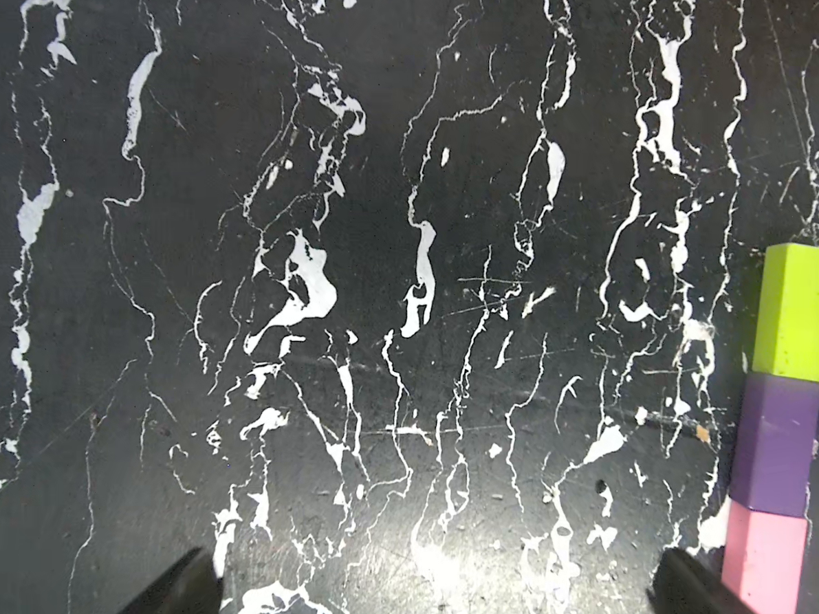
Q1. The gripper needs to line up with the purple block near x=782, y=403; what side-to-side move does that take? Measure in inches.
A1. 6.3 inches to the right

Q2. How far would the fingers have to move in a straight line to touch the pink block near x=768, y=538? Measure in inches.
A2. 8.0 inches

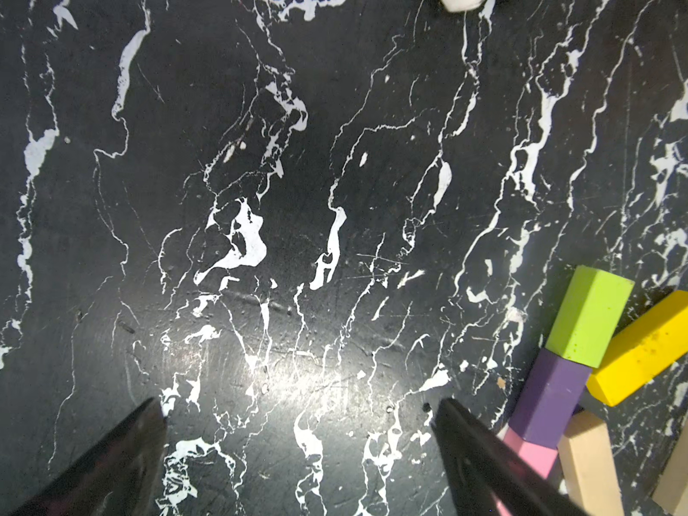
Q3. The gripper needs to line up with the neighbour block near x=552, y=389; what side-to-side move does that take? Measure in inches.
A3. 6.7 inches to the right

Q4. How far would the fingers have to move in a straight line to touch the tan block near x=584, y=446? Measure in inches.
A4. 9.7 inches

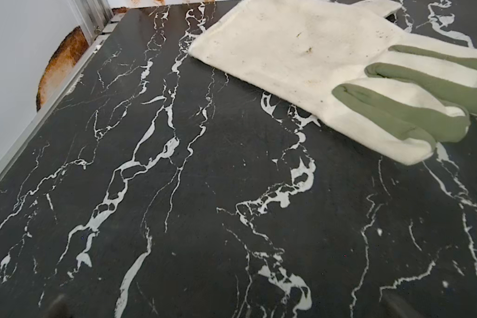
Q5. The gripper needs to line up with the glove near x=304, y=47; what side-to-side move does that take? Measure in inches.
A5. 2.9 inches to the right

